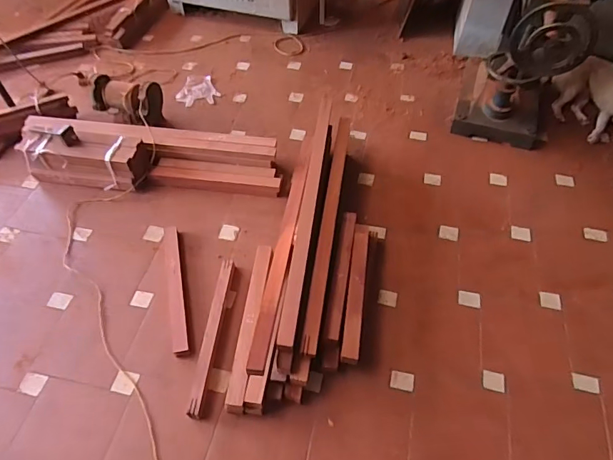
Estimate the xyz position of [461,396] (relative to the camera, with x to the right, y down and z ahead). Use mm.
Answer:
(507, 547, 1440)

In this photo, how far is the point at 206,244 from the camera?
5.857ft

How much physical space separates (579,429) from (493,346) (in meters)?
0.339

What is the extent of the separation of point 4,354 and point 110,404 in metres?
0.449

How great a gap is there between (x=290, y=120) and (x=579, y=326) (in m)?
1.573

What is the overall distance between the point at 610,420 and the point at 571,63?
1.145 m

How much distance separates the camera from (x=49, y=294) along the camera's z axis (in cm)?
163.9

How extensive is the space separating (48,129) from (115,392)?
1.241m

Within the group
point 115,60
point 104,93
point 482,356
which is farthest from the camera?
point 115,60

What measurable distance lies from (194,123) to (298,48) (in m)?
0.848

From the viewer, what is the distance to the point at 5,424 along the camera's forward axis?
136.2cm

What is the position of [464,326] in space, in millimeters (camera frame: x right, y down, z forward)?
(584, 355, 1620)

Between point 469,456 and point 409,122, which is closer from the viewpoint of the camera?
point 469,456

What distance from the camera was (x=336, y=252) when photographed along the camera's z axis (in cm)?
162.2

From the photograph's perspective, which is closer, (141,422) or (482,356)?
(141,422)

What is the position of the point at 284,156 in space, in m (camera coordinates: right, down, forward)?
(-0.108, -0.357, 2.126)

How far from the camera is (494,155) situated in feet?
6.817

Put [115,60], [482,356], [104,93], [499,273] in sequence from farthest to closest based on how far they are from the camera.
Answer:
[115,60], [104,93], [499,273], [482,356]

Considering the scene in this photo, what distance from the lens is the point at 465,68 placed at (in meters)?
2.379

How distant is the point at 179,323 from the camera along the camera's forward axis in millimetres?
1548

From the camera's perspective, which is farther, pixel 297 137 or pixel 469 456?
pixel 297 137

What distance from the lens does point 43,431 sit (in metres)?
1.367

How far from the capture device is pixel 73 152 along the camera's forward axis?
75.43 inches
